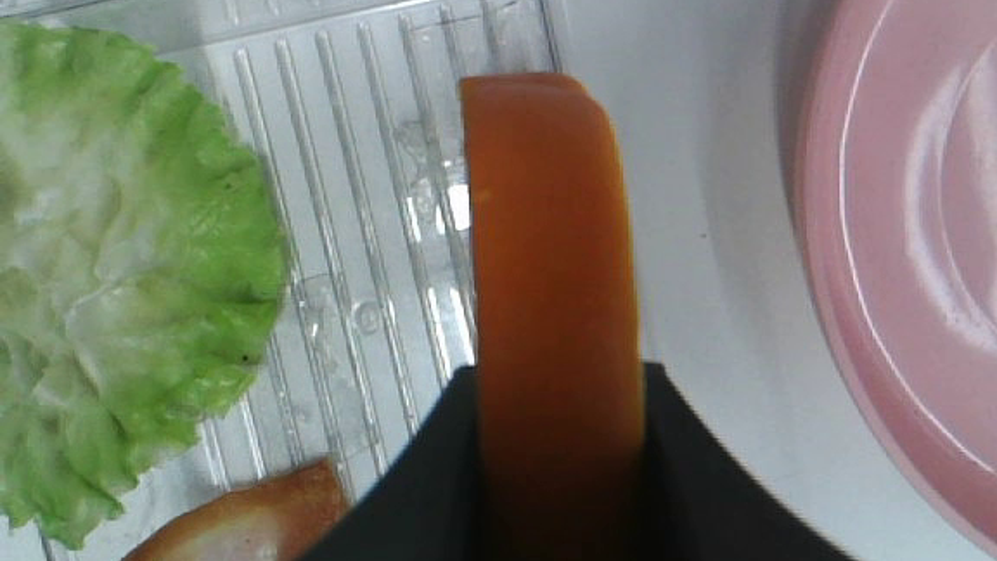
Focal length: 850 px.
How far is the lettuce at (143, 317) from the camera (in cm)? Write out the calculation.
Real size ≈ 10.4 cm
Opposite edges: (143, 47), (143, 471)
Apparent size = 471 − 47 = 424 px
Depth = focal length × real size ÷ apparent size = 850 × 10.4 ÷ 424 = 20.8 cm
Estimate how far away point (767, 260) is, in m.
0.227
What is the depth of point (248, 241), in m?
0.223
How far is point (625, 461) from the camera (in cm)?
9.0
